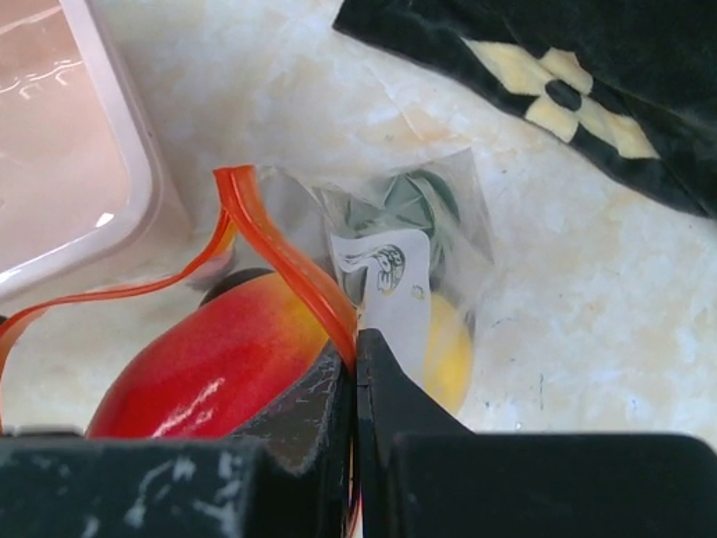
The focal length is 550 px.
> What's the camera's distance to point (x=616, y=239) in cm? Digits only.
38.7
> Find the real distance, not the image one, between point (x=402, y=213) and point (x=50, y=210). (Unit: cm) Digits only.
25.1
> How much distance separates the camera from point (x=591, y=355) in cm? Digits only.
37.9
> In this picture, how far from the camera is point (x=402, y=213) in cm? Digits only.
37.3
